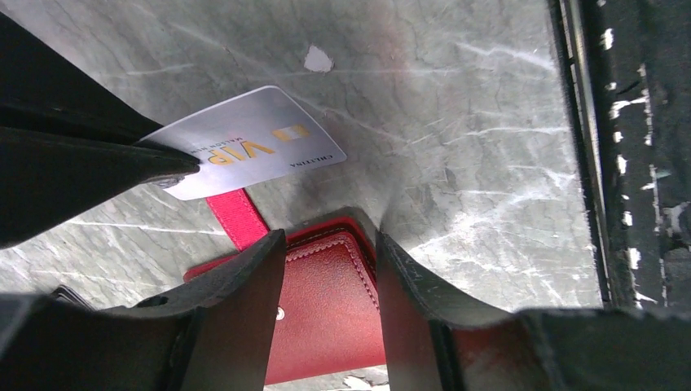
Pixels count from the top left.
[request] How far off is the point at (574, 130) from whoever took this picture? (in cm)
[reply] 11.8 centimetres
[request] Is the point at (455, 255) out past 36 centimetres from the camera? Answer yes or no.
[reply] No
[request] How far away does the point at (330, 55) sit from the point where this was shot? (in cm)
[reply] 12.3 centimetres
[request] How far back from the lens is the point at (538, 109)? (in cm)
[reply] 11.7 centimetres
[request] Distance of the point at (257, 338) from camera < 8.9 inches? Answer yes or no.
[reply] Yes
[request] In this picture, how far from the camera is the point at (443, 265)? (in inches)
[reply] 6.0 inches
